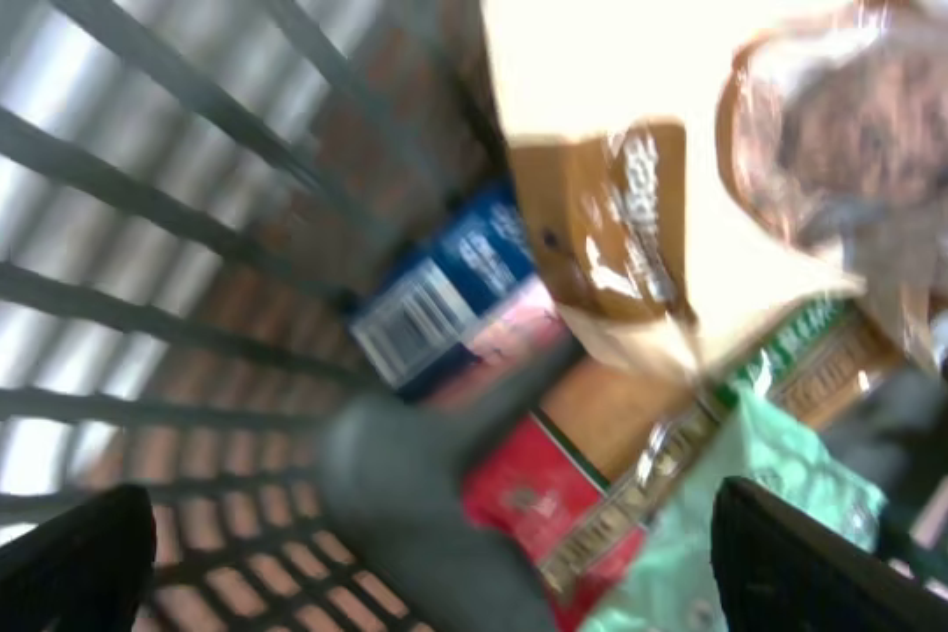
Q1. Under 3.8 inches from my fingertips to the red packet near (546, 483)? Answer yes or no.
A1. No

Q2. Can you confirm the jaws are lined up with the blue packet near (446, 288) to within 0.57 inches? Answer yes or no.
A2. No

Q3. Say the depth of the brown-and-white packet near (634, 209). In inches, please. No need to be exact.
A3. 7

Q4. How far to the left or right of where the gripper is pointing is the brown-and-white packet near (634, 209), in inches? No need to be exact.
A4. right 3

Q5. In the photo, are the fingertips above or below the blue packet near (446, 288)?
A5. Below

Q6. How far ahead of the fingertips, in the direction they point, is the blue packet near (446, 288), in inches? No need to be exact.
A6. 6

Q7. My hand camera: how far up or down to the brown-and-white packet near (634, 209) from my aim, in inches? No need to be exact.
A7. up 1

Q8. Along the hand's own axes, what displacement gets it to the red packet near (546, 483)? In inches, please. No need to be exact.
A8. right 2, then down 4, then forward 4

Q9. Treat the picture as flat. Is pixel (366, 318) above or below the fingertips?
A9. Above

